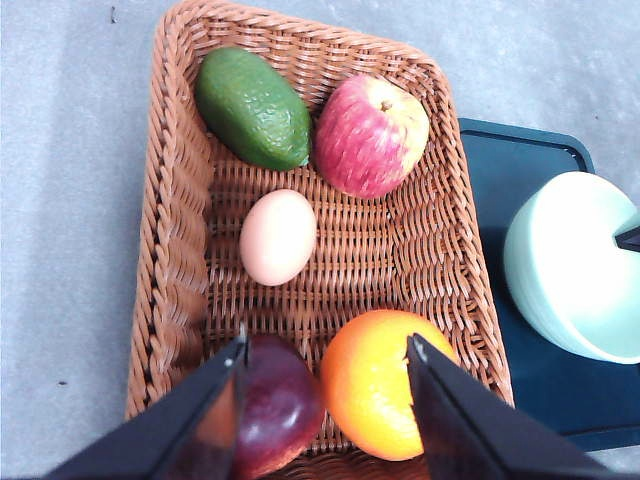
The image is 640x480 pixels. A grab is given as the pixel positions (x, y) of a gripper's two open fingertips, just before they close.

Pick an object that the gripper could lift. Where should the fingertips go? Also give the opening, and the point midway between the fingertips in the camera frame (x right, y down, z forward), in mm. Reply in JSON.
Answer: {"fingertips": [[218, 242], [322, 249]], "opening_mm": 67, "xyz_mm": [-38, 4, 285]}

